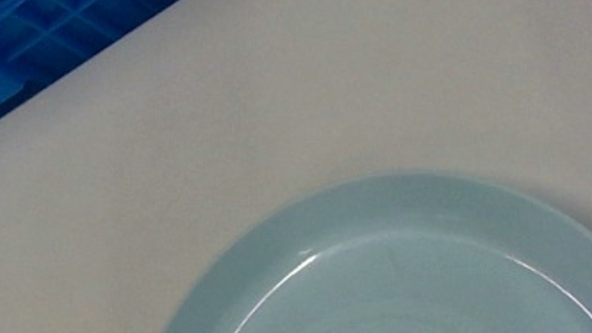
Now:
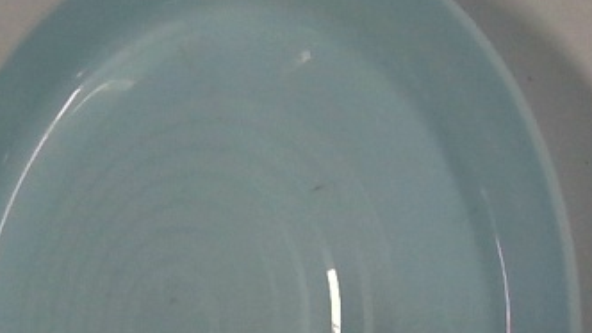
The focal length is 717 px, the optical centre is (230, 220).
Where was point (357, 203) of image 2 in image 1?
out of view
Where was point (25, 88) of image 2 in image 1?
[246, 267]
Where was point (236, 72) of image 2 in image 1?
[433, 282]
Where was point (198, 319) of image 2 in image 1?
out of view
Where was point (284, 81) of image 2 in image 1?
[476, 299]
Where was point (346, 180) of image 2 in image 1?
out of view
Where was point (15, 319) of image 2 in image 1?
out of view
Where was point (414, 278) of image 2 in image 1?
out of view
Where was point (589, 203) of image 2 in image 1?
out of view
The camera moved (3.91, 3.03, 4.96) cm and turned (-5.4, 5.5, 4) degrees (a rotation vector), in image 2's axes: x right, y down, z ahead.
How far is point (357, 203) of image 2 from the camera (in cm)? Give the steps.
Same point in image 1: out of view, so can't triangulate
Depth by eye ≈ 14.5 cm
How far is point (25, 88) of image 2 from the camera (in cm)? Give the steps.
Same point in image 1: (246, 267)
Lens distortion: small
With the camera's turn undone = (246, 267) rotated by (5.4, -5.5, -4) degrees = (178, 201)
Parallax in x = 178 - 25 = 153 px
Pixels from centre = 178 - 230 = -52 px
Depth = (focal length * move right - pixels from centre * move ahead) / parallax = (717 * 3.91 - (-52) * 4.96) / 153 = (2803.47 - (-257.92)) / 153 = 3061.39 / 153 = 20.0 cm
